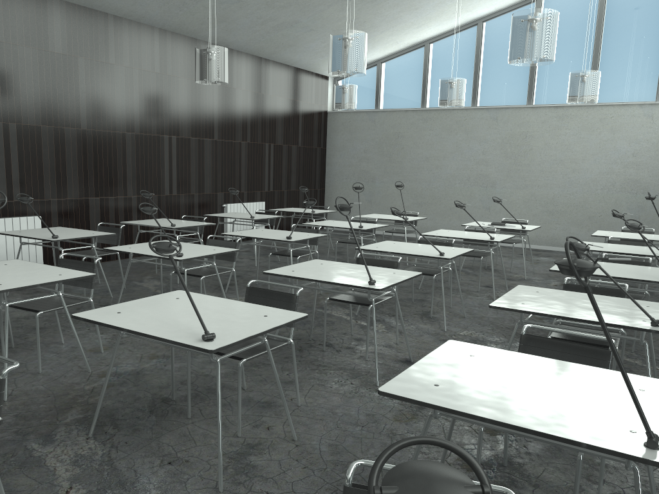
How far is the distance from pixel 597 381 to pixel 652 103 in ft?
28.7

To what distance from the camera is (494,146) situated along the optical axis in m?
10.5

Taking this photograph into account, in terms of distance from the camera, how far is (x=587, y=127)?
9.68 metres

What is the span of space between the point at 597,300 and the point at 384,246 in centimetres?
232

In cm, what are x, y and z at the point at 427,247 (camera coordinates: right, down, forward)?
(92, 1, 532)

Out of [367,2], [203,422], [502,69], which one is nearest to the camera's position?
[203,422]

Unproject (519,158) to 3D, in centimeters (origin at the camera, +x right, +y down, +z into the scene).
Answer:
(342, -160, 1031)

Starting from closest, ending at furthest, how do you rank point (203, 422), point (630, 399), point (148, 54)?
point (630, 399) → point (203, 422) → point (148, 54)

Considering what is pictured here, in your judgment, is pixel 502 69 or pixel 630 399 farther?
pixel 502 69

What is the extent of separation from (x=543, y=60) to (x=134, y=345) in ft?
12.7

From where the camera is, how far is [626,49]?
9.51 metres

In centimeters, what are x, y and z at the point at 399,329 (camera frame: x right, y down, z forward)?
(60, 71, 493)

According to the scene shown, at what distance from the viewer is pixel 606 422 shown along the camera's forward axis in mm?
1708

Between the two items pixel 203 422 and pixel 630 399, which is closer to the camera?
pixel 630 399

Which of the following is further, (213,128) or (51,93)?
(213,128)

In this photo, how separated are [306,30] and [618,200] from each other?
593 centimetres

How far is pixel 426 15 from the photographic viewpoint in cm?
997

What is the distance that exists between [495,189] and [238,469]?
8929 millimetres

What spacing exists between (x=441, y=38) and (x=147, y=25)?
571 cm

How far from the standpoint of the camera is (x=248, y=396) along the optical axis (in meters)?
3.44

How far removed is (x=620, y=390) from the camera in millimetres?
1959

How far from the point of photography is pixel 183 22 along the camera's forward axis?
820 cm

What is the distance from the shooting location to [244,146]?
9994 millimetres
